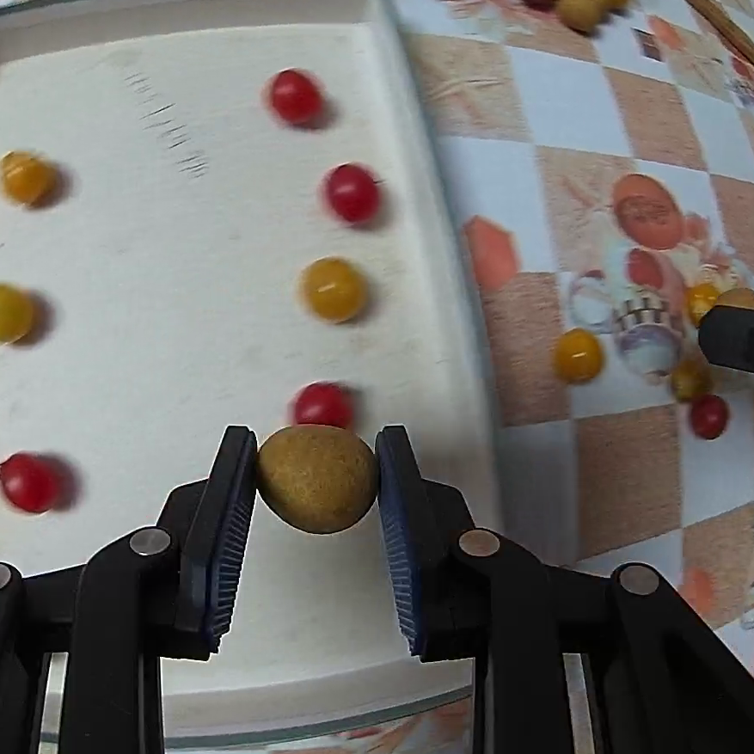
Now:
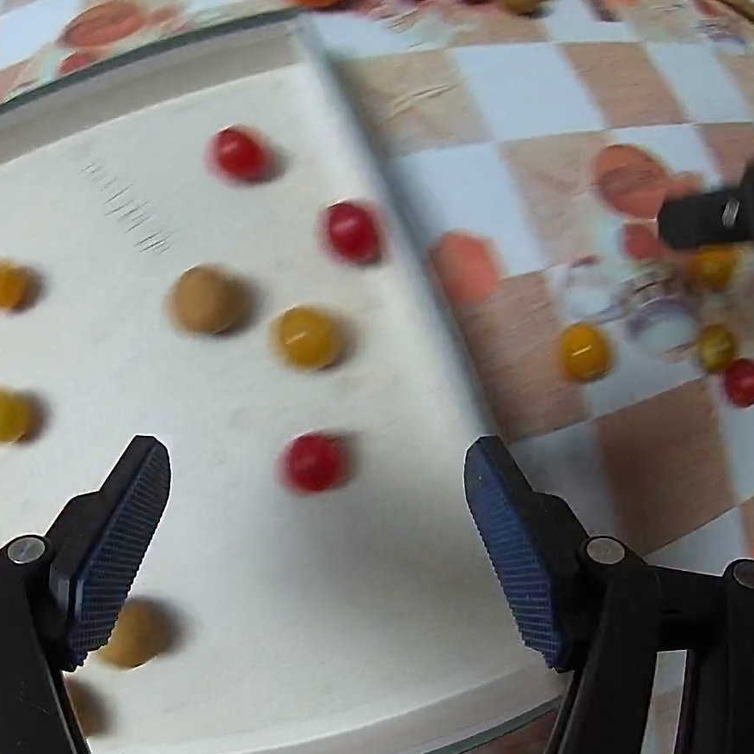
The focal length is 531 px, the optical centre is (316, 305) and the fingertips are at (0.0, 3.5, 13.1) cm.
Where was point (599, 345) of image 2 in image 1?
[595, 353]
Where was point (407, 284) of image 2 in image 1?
[435, 258]
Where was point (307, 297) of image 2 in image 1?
[339, 250]
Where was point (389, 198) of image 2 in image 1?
[432, 173]
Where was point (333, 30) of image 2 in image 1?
[405, 0]
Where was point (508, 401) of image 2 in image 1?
[505, 387]
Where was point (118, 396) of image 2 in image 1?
[131, 314]
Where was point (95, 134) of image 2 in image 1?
[145, 45]
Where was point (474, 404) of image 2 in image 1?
[482, 383]
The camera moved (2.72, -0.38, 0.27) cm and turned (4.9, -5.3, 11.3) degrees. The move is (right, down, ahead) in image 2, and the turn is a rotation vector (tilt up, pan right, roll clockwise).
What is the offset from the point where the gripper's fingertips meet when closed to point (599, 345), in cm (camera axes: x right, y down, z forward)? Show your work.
In image 1: (595, 353)
Lens distortion: noticeable, but triangulation still works here
Without the rotation = (595, 353) rotated by (-4.9, 5.3, -11.3) degrees = (672, 338)
Disparity in x = 672 - 599 = 73 px
Pixels from centre = 672 - 316 = 356 px
Depth = (focal length * move right - pixels from centre * move ahead) / disparity = (531 * 2.72 - 356 * 0.27) / 73 = (1444.32 - 96.12) / 73 = 1348.2 / 73 = 18.5 cm
Right of the camera: about 11.0 cm
Down from the camera: about 1.5 cm
From the fingertips = (right, down, depth) - fingertips = (11.0, 1.5, 18.5) - (0.0, 3.5, 13.1) = (11.0, -2.0, 5.4) cm
Between the fingers? no
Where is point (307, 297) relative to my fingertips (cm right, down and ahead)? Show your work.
In image 1: (339, 250)
Lens distortion: small
Without the rotation = (339, 250) rotated by (-4.9, 5.3, -11.3) degrees = (381, 287)
Disparity in x = 381 - 307 = 74 px
Pixels from centre = 381 - 316 = 65 px
Depth = (focal length * move right - pixels from centre * move ahead) / disparity = (531 * 2.72 - 65 * 0.27) / 74 = (1444.32 - 17.55) / 74 = 1426.77 / 74 = 19.3 cm
Right of the camera = (x - centre x) * depth / focal length = (307 - 316) * 19.3 / 531 = -0.3 cm
Down from the camera = (y - centre y) * depth / focal length = (297 - 305) * 19.3 / 531 = -0.3 cm
From the fingertips = (right, down, depth) - fingertips = (-0.3, -0.3, 19.3) - (0.0, 3.5, 13.1) = (-0.3, -3.8, 6.2) cm
Between the fingers? no
